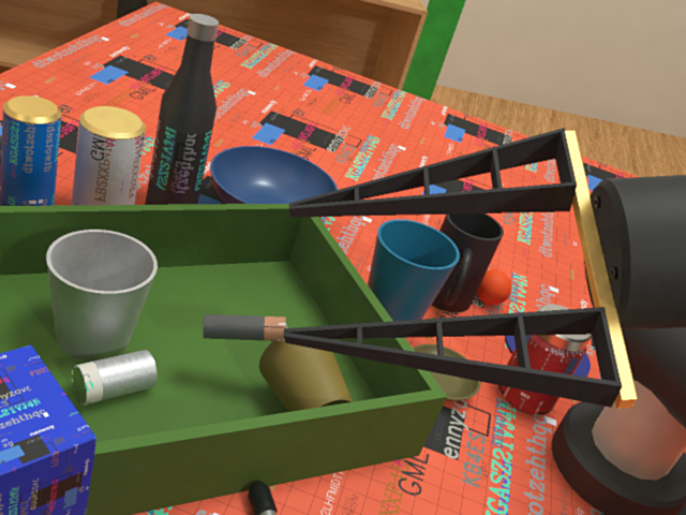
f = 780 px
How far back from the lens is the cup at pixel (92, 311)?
about 645 millimeters
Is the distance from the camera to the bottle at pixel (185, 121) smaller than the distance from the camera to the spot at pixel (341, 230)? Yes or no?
yes
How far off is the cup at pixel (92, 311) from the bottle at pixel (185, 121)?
about 269 millimeters
